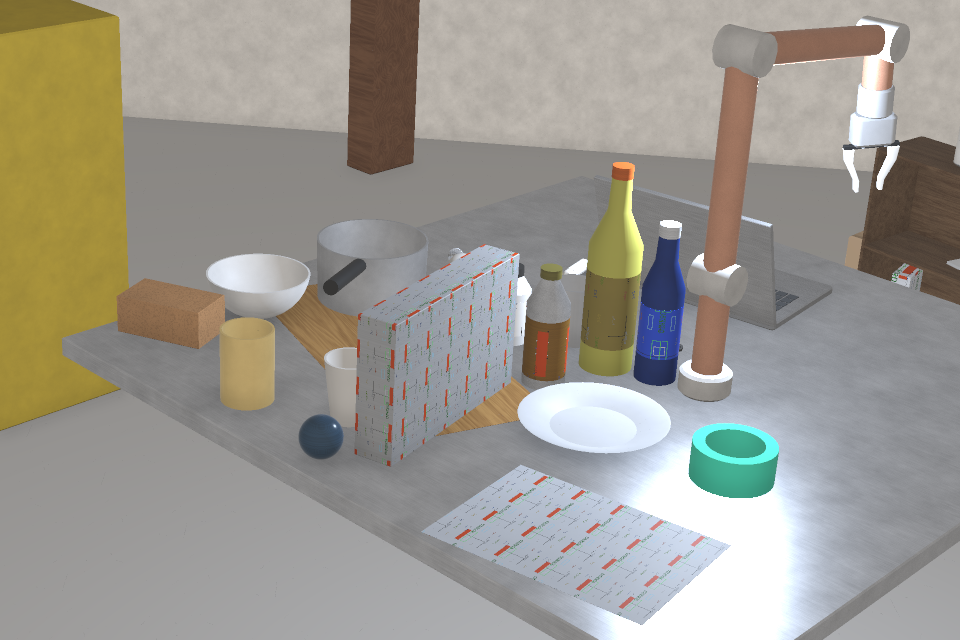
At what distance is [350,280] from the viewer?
2332 millimetres

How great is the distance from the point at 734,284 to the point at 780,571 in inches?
18.42

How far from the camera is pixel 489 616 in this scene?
296.2 centimetres

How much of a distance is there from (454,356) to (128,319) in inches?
20.87

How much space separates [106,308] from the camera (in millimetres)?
3598

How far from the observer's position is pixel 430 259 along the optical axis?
2.685 metres

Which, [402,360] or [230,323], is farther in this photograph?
[230,323]

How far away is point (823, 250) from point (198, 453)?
6.923 feet

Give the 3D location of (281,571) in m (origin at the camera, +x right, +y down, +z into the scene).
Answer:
(-0.371, 0.470, 3.060)

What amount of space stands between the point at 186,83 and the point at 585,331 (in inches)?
137.13

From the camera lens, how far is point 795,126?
5.411 metres

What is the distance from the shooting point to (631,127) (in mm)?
5453

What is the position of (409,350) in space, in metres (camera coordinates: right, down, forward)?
(-0.086, 0.037, 2.008)

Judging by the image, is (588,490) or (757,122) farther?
(757,122)

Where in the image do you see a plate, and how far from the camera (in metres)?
(594, 417), 2.189 metres

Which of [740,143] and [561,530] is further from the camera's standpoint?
[740,143]

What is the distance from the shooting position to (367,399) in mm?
2027

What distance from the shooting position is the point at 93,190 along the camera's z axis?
3.472 m
